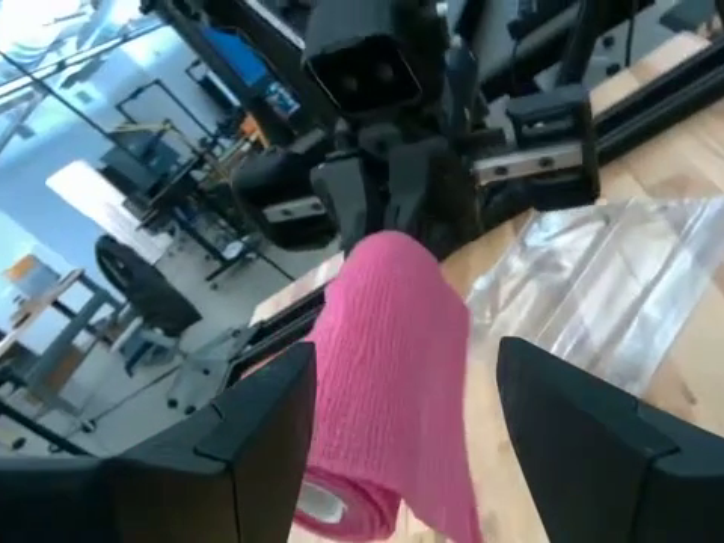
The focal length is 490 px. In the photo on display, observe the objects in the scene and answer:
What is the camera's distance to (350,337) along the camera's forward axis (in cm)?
15.1

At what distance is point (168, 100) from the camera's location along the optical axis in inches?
189.18

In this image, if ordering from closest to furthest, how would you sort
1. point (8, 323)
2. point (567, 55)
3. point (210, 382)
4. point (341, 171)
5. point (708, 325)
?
1. point (341, 171)
2. point (708, 325)
3. point (567, 55)
4. point (210, 382)
5. point (8, 323)

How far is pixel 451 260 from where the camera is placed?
0.566m

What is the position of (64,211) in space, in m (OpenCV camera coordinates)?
(-2.670, -0.532, 4.387)

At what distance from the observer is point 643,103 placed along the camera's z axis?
1.636 ft

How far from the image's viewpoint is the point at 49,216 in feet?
14.220

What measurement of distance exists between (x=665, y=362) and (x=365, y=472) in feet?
0.884

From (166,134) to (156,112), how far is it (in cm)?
62.3

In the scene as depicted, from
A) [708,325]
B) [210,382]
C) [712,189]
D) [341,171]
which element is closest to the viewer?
[341,171]

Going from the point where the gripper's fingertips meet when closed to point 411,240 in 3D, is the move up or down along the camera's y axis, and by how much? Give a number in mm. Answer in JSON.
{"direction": "up", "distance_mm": 32}

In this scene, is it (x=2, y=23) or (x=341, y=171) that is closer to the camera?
(x=341, y=171)

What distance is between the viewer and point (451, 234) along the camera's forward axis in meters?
0.234

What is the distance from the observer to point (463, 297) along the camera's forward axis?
50.1 centimetres

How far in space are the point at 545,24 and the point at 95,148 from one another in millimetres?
4763

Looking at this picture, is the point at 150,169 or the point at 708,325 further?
the point at 150,169

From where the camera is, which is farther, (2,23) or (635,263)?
(2,23)

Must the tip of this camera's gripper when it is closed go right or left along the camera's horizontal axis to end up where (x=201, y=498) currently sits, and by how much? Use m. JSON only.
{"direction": "left", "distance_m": 0.027}

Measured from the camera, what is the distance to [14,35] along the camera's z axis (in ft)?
13.708

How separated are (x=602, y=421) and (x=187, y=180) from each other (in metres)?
4.532

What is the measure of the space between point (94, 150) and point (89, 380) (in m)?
2.097

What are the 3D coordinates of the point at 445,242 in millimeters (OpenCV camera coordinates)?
(40, -14, 231)

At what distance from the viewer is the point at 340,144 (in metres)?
0.251

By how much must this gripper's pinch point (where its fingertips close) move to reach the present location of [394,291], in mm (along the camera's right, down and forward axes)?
(-1, -13, 57)

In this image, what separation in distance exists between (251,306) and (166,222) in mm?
1431

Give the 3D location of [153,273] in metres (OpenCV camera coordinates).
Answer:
(-1.226, 0.014, 2.875)

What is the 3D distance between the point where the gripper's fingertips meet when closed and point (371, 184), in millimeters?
136
